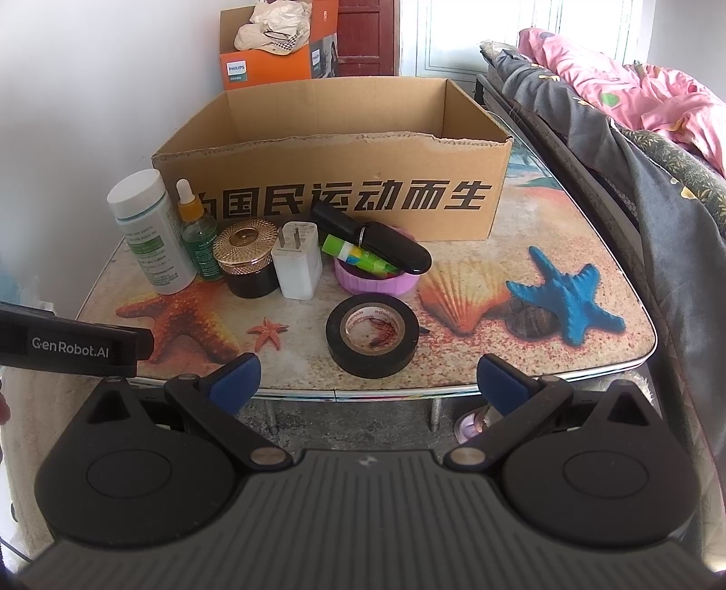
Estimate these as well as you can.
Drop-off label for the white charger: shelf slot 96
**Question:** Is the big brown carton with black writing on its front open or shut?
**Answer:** Open

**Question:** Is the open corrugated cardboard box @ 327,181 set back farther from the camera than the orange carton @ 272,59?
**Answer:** Nope.

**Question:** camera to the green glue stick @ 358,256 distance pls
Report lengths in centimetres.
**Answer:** 27

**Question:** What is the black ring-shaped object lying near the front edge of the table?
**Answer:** A roll of black tape

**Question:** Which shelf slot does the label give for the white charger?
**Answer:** The label gives shelf slot 96 for the white charger.

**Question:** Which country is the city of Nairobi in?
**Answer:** Nairobi is in Kenya.

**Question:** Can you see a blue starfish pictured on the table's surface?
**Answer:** Yes, there is a blue starfish on the right side of the table.

